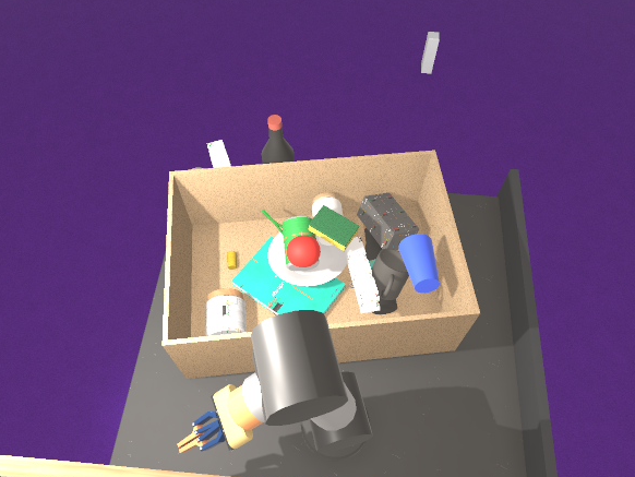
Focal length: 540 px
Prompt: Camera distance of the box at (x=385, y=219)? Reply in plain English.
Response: The camera is 4.1 ft from the box at (x=385, y=219).

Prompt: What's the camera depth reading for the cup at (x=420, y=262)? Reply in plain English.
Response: I'd estimate 3.6 ft.

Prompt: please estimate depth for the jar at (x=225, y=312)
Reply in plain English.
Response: That's 3.9 ft.

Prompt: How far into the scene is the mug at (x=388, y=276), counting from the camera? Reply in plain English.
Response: Roughly 3.8 ft.

